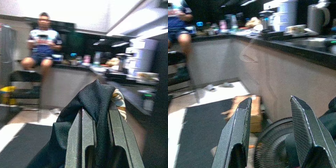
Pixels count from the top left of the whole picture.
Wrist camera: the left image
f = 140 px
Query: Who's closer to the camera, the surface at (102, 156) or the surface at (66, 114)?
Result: surface at (102, 156)
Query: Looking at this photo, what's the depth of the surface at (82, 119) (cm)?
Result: 8.0
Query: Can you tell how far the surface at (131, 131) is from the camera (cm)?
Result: 7.4
